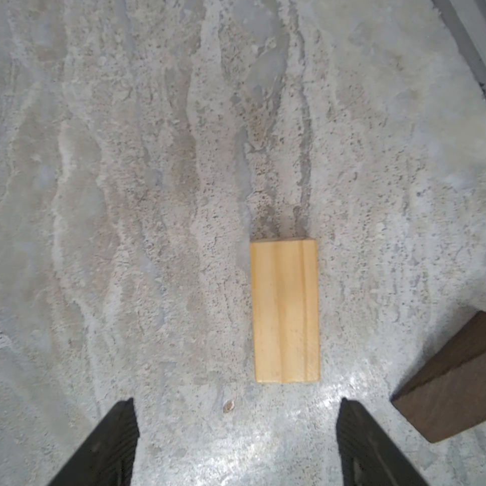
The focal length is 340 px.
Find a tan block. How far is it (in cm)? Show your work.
Position in the image: (285, 310)
Edges: (284, 240), (287, 382)
Size in the image = √((287 − 284)² + (382 − 240)²) = 142 px
Real size ≈ 6.0 cm
Distance = focal length × real size / size in the image = 340 × 6.0 / 142 = 14.4 cm
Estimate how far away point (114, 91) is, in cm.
16.1
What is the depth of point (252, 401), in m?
0.169
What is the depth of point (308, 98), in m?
0.158
